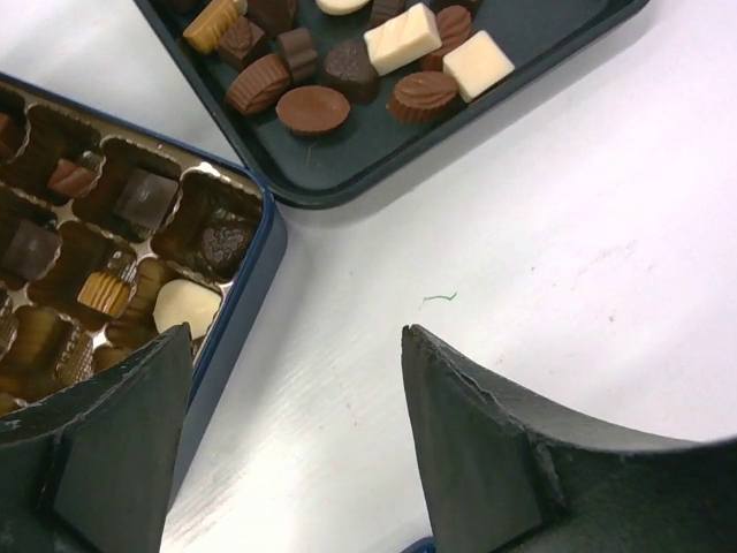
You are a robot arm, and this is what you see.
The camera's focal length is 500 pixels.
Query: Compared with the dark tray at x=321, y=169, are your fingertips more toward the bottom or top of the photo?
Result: bottom
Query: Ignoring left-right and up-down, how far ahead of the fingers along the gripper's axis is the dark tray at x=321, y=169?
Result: approx. 134 mm
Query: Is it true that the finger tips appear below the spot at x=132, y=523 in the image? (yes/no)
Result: no
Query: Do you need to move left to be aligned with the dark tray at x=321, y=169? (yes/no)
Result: no
